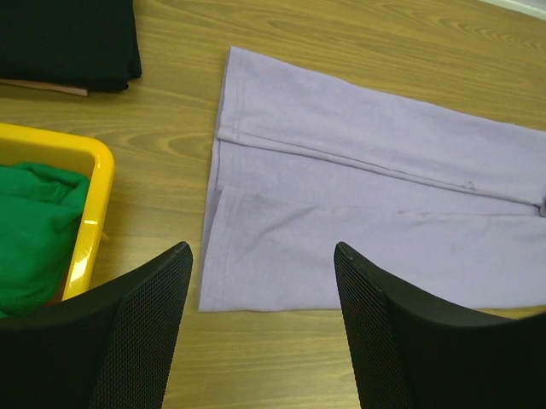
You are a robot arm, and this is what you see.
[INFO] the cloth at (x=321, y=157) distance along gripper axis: 0.187 meters
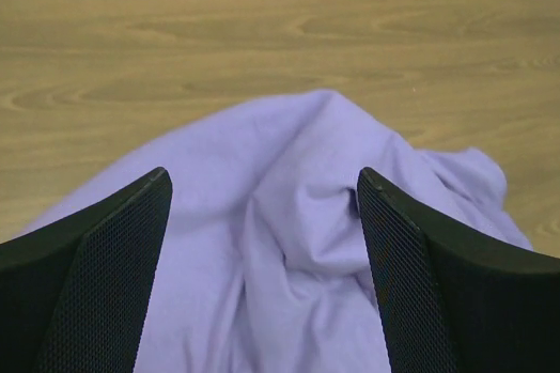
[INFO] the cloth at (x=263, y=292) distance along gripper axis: 0.040 meters
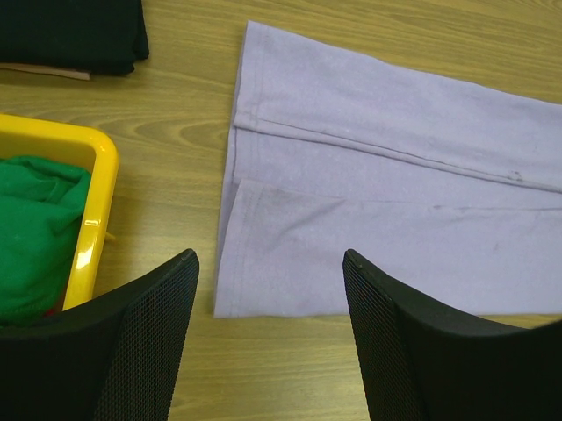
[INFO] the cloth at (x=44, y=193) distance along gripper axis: 0.061 meters
